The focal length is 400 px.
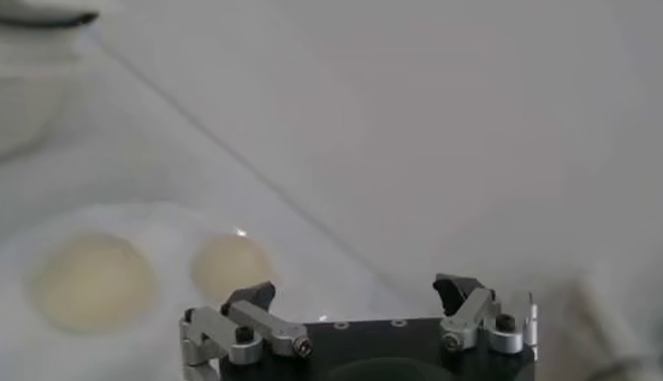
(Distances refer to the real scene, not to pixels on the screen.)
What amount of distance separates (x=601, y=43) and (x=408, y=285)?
1.344 ft

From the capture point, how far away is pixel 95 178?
1.427 ft

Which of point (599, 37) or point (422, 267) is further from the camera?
point (422, 267)

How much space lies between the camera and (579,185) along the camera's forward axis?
0.51 metres

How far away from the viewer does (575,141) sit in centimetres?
49.2

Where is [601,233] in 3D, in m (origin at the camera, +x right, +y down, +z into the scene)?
(0.358, 0.057, 0.517)

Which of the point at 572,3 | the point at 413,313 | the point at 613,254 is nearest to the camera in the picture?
the point at 572,3

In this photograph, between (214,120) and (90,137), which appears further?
(214,120)

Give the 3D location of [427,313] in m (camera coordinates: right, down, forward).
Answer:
(0.154, 0.196, 0.628)

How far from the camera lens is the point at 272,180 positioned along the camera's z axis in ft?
2.10

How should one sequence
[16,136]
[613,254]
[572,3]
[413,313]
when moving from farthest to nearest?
[413,313], [613,254], [572,3], [16,136]

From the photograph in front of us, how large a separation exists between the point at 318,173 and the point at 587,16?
392 mm

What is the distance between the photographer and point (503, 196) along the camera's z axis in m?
0.54

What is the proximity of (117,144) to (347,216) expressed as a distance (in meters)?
0.33

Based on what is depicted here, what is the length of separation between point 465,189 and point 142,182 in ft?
1.38

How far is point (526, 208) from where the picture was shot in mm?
535

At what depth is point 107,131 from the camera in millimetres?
506

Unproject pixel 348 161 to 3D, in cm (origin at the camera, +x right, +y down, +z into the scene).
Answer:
(2.5, -4.3, 58.9)

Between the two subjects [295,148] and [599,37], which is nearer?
[599,37]

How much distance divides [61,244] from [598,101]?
58.4cm

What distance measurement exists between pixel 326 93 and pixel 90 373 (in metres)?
0.42

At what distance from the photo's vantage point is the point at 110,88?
1.907ft

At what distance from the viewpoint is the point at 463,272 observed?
0.59 metres
